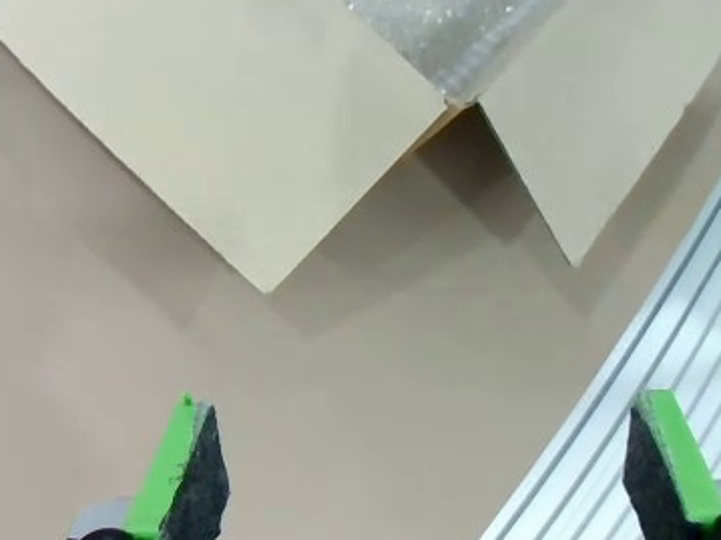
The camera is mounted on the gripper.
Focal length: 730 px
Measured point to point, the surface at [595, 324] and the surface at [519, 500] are 20.7 centimetres apart.
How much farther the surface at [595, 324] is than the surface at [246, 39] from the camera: 12.2 centimetres.
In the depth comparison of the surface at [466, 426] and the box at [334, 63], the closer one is the box at [334, 63].
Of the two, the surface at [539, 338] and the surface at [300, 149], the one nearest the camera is the surface at [300, 149].
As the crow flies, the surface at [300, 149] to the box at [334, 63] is 4.4 centimetres.
